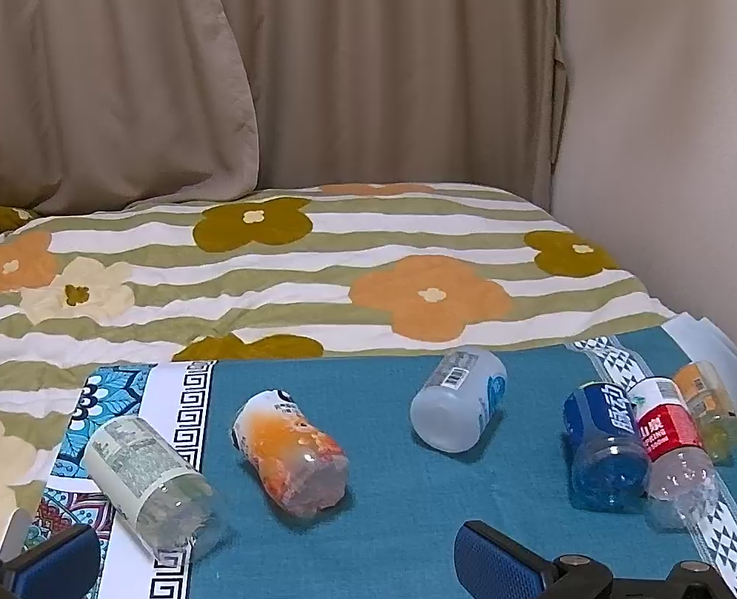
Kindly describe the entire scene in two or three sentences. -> Six plastic bottles with various labels lie on a teal cloth with patterned borders, three of them grouped together on the right. Behind them is a bedspread with stripes and large flowers, backed by brown curtains and a plain wall. Dark gripper parts with blue pads are visible along the bottom edge.
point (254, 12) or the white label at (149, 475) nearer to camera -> The white label at (149, 475).
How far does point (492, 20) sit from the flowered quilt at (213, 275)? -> 41.9 inches.
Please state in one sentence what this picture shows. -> The picture shows several plastic bottles lying on a teal cloth in front of a bed with a floral, striped cover, with parts of a gripper visible at the bottom edge.
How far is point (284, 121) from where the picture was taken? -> 57.3 inches.
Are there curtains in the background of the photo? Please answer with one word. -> Yes
